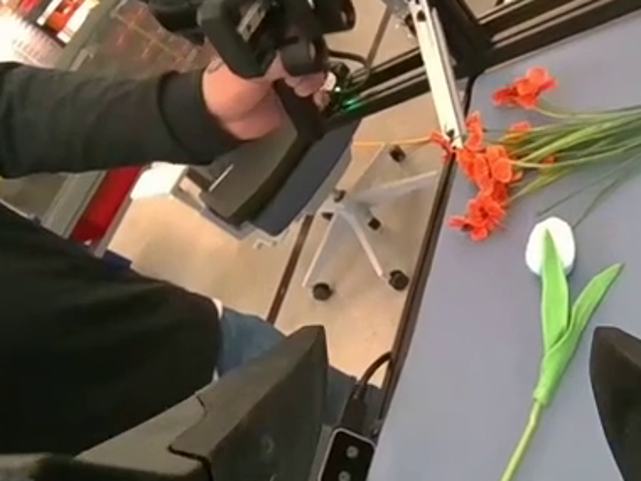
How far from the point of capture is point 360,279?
199.5 centimetres

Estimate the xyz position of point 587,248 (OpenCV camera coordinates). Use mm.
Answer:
(189, 6, 363)

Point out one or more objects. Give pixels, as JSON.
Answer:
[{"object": "control handle", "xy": [302, 113]}]

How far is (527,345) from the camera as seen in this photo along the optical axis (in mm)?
359

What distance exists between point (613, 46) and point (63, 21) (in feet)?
9.77

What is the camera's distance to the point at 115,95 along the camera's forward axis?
50.3 centimetres

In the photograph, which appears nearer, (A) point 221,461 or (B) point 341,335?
(A) point 221,461

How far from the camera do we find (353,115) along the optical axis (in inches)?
29.09

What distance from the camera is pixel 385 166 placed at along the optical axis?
218.9 cm

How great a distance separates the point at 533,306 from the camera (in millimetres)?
371

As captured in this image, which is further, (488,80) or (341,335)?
(341,335)

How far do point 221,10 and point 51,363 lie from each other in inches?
16.46

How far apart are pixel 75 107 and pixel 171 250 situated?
10.033 ft

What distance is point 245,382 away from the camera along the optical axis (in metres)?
0.08

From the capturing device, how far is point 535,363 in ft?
1.13

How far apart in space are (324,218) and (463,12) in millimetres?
1868

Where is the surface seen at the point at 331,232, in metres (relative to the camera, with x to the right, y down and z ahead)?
(0.051, -0.032, 2.187)

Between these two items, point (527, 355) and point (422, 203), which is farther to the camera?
point (422, 203)
